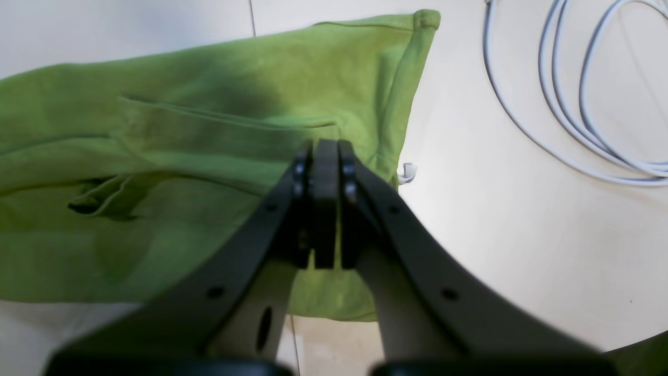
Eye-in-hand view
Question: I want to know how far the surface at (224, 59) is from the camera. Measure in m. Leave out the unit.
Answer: 0.166

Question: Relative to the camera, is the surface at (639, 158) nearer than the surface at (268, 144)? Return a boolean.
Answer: false

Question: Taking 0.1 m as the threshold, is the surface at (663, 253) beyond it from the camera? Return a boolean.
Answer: true

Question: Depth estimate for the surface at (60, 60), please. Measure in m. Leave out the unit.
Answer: 0.194

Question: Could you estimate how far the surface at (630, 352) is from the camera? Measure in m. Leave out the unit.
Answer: 0.223

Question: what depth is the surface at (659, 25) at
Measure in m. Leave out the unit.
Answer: 0.205

